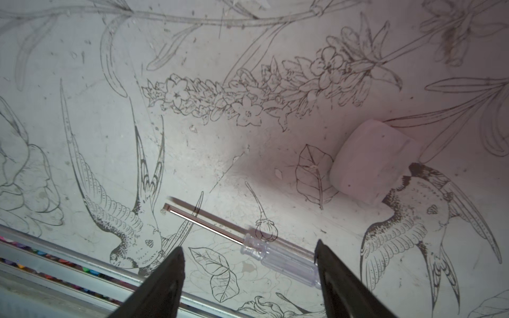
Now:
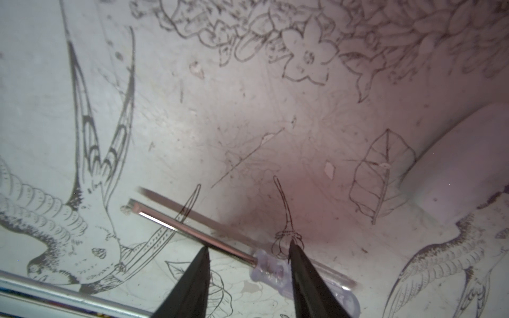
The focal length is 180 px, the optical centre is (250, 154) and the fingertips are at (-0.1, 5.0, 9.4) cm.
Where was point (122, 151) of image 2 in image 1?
[160, 176]
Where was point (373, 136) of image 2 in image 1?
[299, 150]
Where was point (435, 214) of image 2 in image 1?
[359, 196]
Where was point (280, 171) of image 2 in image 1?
[248, 178]
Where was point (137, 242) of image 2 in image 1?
[170, 233]
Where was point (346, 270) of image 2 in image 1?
[315, 249]
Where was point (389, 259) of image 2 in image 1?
[346, 237]
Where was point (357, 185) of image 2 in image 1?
[300, 182]
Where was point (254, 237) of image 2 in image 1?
[242, 225]
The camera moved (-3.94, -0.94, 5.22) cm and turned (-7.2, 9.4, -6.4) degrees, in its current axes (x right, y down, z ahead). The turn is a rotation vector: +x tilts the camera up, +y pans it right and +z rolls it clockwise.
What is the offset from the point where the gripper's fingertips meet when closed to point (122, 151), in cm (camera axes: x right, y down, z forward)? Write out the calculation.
Same point in image 1: (160, 176)
Lens distortion: small, but non-square pixels can throw off triangulation
Depth by eye ≈ 8.0 cm
Right of the camera = (x − centre x) × depth ÷ focal length = (122 − 250) × 8.0 ÷ 180 = -5.7 cm
Down from the camera = (y − centre y) × depth ÷ focal length = (151 − 154) × 8.0 ÷ 180 = -0.1 cm
From the fingertips = (right, down, depth) − fingertips = (-5.7, -0.1, 8.0) − (-0.1, 5.0, 9.4) = (-5.6, -5.1, -1.4) cm
Between the fingers? no
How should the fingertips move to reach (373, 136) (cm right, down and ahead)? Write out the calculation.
Same point in image 1: (299, 150)
Lens distortion: small
With the camera's turn undone = (299, 150) rotated by (7.2, -9.4, 6.4) degrees = (270, 131)
Parallax in x = 270 − 373 = -103 px
Pixels from centre = 270 − 250 = 20 px
Depth = (focal length × move right − pixels from centre × move ahead) ÷ parallax = (180 × (-3.94) − 20 × 5.22) ÷ (-103) = (-709.2 − 104.4) ÷ (-103) = -813.6 ÷ (-103) = 7.9 cm
Right of the camera = (x − centre x) × depth ÷ focal length = (373 − 250) × 7.9 ÷ 180 = 5.4 cm
Down from the camera = (y − centre y) × depth ÷ focal length = (136 − 154) × 7.9 ÷ 180 = -0.8 cm
From the fingertips = (right, down, depth) − fingertips = (5.4, -0.8, 7.9) − (-0.1, 5.0, 9.4) = (5.5, -5.8, -1.5) cm
Between the fingers? no
